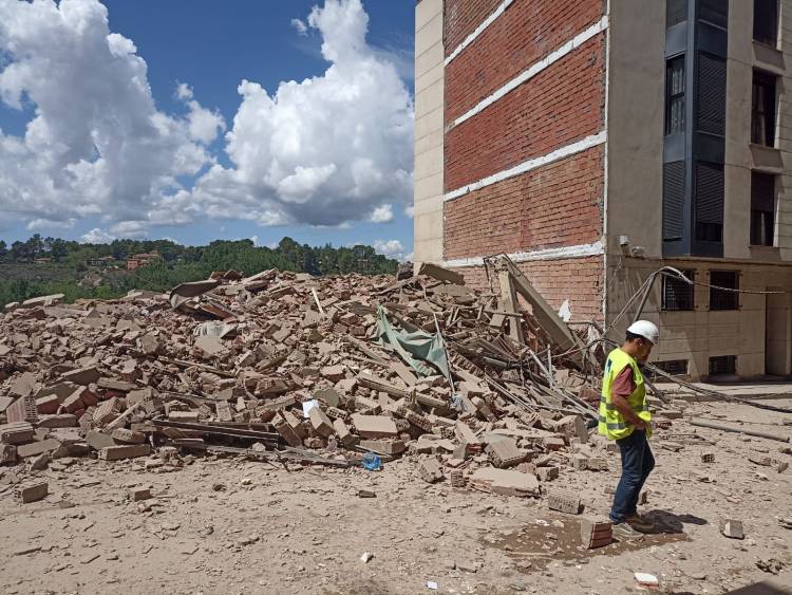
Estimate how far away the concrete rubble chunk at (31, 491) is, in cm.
513.7
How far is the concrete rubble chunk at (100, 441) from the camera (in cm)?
641.4
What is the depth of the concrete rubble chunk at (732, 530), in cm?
457.4
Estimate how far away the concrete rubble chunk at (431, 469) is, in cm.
597.1
